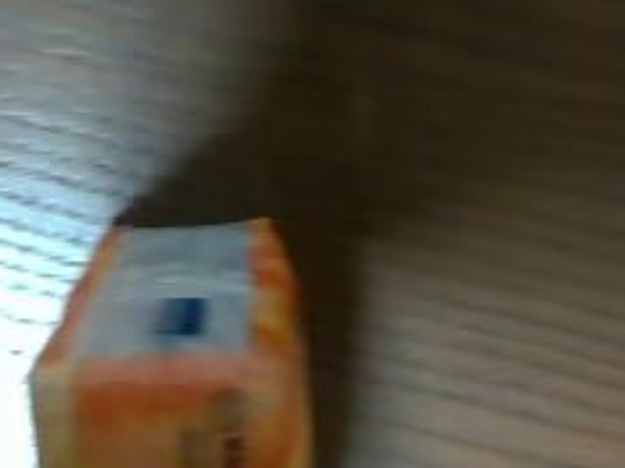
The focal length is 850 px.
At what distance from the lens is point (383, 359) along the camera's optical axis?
5.27 inches

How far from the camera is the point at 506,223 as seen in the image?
129 mm

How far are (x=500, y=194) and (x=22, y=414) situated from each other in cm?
8.1

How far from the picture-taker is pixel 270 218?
0.416 ft

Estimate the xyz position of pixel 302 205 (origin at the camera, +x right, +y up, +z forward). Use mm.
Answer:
(-2, 4, 127)

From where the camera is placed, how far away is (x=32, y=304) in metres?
0.128

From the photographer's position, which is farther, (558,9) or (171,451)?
(558,9)

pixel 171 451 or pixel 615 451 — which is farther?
pixel 615 451

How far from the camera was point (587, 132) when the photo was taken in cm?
12.6

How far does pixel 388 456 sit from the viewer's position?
0.454ft

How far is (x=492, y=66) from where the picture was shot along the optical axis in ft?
0.404

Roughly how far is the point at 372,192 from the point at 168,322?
4.5cm

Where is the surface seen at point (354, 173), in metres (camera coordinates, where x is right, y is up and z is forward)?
(0.005, 0.009, 0.126)

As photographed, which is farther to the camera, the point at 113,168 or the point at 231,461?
the point at 113,168

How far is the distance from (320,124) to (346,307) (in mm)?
28

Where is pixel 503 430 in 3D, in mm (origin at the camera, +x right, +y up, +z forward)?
(28, -30, 138)

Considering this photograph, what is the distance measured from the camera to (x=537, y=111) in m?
0.125

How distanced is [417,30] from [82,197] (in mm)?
53

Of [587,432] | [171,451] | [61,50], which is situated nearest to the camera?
[171,451]

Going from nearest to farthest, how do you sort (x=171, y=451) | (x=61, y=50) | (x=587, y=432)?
(x=171, y=451) < (x=61, y=50) < (x=587, y=432)

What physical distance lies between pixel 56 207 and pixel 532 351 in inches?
2.92

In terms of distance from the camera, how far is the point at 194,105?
12.2 cm

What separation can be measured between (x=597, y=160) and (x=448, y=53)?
0.084 ft
